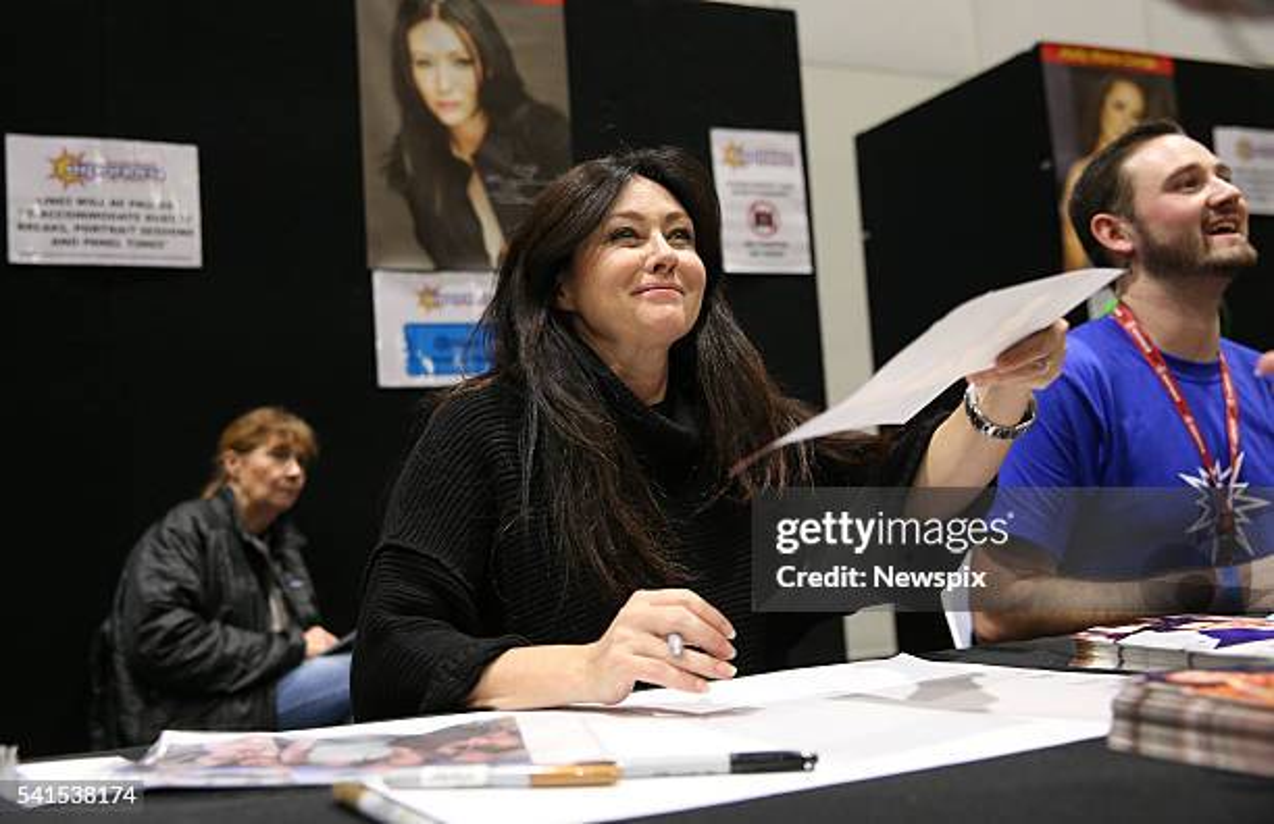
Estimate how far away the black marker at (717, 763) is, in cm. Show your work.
Edges: (620, 768), (817, 760)
Physical size across the line of sight ≈ 12.0 cm
Size in the image = √((817 − 620)² + (768 − 760)²) = 197 px
Focal length ≈ 1320 px
Depth = focal length × physical size / size in the image = 1320 × 12.0 / 197 = 80.4 cm
